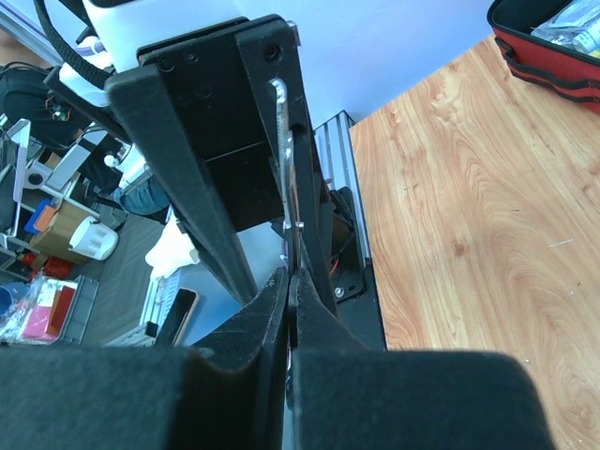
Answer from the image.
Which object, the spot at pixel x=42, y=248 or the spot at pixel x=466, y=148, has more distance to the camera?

The spot at pixel x=42, y=248 is the farther one.

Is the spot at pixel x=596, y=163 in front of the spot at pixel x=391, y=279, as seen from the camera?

yes

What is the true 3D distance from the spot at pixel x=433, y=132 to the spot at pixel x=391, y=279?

The distance is about 240 mm.

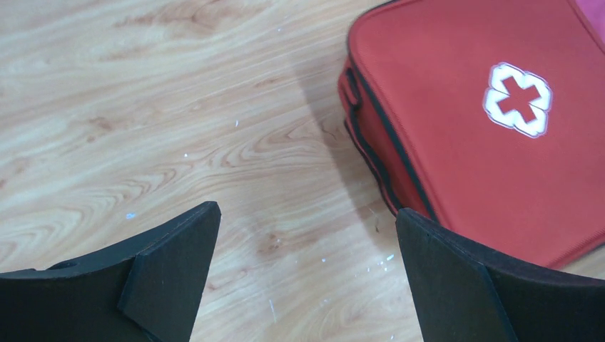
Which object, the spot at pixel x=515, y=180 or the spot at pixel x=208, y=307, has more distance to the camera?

The spot at pixel x=208, y=307 is the farther one.

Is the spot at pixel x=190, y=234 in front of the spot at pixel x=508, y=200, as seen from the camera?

yes

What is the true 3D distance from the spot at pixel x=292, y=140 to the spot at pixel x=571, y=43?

The distance is about 274 mm.

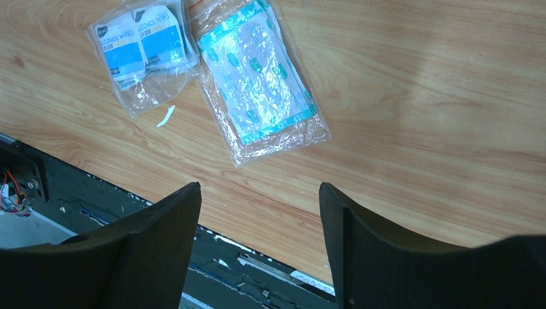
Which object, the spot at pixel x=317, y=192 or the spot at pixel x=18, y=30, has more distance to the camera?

The spot at pixel x=18, y=30 is the farther one.

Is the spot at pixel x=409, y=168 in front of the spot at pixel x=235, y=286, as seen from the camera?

yes

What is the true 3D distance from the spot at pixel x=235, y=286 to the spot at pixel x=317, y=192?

The distance is about 163 mm.

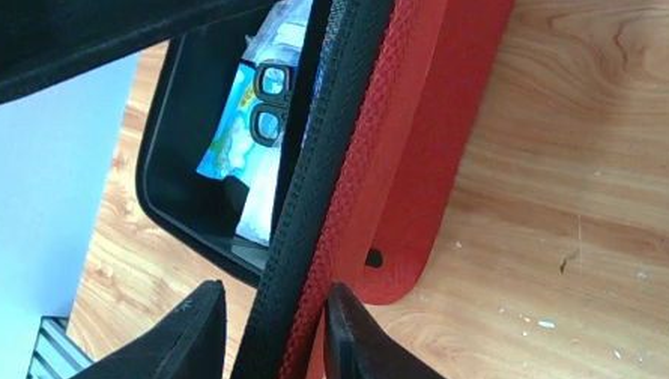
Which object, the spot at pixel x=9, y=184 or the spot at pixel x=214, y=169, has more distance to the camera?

The spot at pixel x=9, y=184 is the farther one.

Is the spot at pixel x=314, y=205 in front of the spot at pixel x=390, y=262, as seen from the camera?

yes

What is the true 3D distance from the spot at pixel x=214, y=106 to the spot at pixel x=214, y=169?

The distance is about 51 mm.

